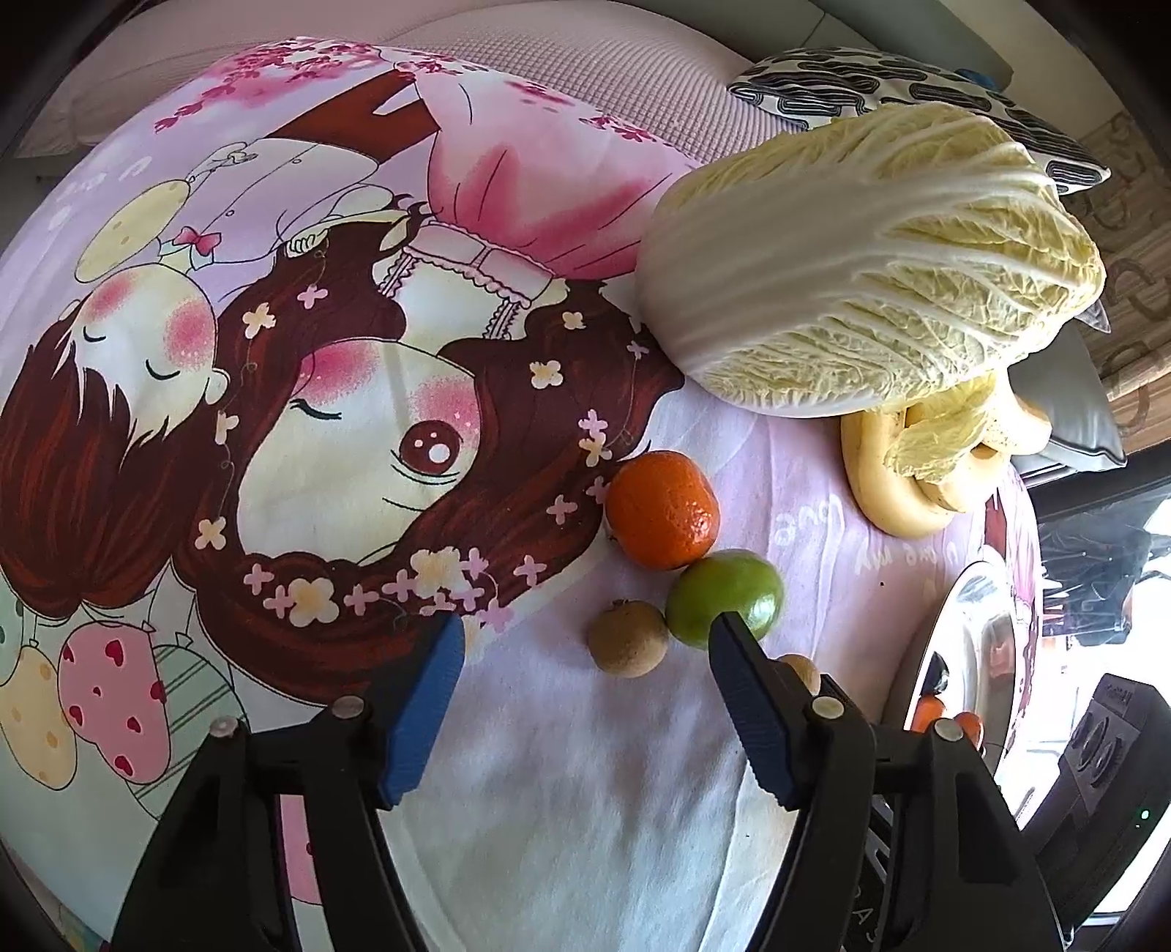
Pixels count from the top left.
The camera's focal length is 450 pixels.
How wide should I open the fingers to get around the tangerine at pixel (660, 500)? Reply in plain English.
3.6 cm, roughly.
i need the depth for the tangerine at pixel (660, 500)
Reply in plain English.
Around 13.9 cm.
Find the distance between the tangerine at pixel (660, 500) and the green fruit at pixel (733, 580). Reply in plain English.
Straight line: 3.6 cm.
